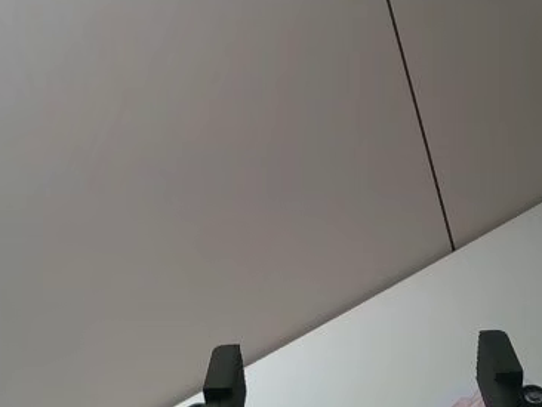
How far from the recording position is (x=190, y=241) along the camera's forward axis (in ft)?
2.00

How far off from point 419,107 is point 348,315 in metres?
0.26

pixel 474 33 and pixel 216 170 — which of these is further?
pixel 474 33

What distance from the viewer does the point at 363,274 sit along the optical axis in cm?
69.7

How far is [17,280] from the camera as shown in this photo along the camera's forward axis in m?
0.56

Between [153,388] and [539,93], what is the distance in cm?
60.5

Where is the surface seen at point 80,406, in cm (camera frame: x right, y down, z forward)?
(-18.5, 19.8, 59.8)

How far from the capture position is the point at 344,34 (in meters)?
0.63

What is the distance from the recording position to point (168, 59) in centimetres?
56.7

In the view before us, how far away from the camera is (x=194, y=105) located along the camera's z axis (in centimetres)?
58.6

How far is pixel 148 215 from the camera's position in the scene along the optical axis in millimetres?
589

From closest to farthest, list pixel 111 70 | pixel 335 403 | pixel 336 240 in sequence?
pixel 335 403 → pixel 111 70 → pixel 336 240

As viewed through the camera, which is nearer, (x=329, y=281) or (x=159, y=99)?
(x=159, y=99)

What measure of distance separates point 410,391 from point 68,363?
32.7cm

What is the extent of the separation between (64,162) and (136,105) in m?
0.08

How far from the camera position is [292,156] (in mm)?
636

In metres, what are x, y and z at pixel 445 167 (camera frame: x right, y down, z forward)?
(0.219, -0.045, 0.717)

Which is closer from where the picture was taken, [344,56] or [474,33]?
[344,56]

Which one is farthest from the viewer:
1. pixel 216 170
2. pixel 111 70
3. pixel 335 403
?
pixel 216 170

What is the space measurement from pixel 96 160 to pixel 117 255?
9.5 cm

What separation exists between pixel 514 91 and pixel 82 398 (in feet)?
2.04

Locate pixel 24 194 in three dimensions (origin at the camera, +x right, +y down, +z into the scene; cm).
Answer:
(-22.0, -0.9, 54.4)

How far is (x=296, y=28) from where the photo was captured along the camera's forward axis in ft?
2.00
